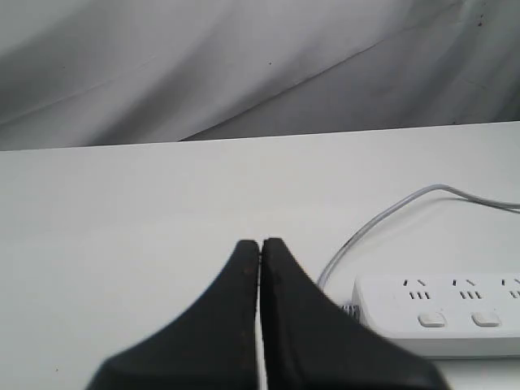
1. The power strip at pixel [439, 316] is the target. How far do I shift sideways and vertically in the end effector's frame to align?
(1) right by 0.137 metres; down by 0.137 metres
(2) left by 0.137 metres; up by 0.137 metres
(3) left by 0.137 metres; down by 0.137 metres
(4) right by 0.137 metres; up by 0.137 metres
1
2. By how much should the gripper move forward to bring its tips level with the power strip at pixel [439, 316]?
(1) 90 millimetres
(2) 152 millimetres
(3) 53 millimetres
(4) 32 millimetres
2
